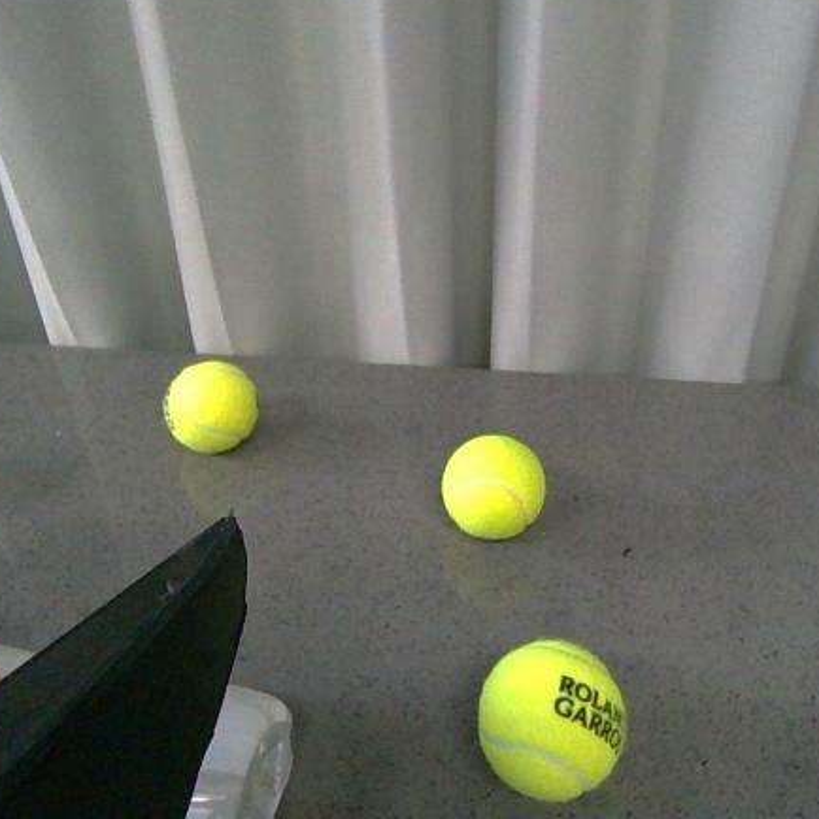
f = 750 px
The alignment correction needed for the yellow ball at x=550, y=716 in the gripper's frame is 1.9 cm to the right and 21.9 cm down.
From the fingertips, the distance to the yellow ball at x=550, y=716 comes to 25.6 cm.
